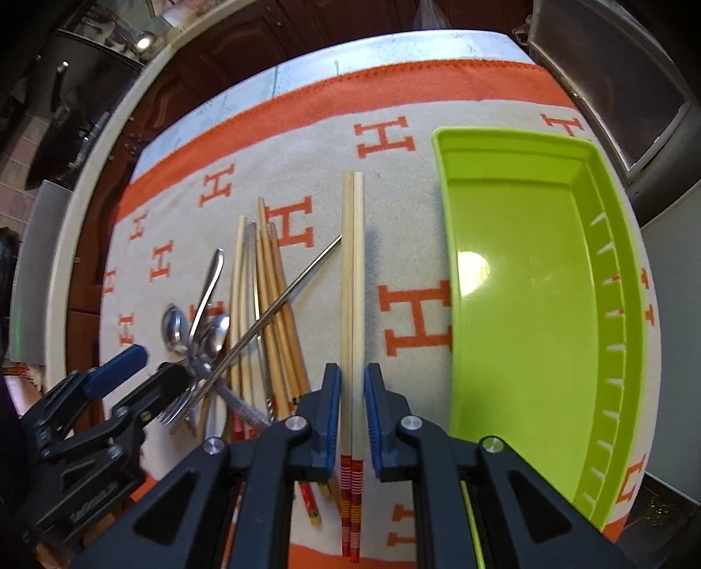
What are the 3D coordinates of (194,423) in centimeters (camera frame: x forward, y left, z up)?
(19.7, 14.5, -11.2)

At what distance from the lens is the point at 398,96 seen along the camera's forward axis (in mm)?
189

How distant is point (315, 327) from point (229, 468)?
12.0 centimetres

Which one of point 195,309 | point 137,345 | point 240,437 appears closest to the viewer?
point 137,345

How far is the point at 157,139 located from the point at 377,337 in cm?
54.1

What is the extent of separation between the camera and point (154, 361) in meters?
0.226

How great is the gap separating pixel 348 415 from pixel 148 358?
252 mm

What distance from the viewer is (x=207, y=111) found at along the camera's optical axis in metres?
0.292

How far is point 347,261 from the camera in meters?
0.128

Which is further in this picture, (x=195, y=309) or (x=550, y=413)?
(x=195, y=309)

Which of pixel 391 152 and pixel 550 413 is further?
pixel 391 152

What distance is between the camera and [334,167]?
0.634ft

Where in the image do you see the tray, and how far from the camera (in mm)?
(525, 280), 140 mm

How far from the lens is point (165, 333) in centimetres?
20.6

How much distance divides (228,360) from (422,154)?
0.213 metres

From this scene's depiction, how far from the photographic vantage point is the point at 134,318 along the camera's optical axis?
250 mm

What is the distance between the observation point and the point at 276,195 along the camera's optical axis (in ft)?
0.675

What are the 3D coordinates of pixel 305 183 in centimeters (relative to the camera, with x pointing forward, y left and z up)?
(19.9, 3.7, 9.6)
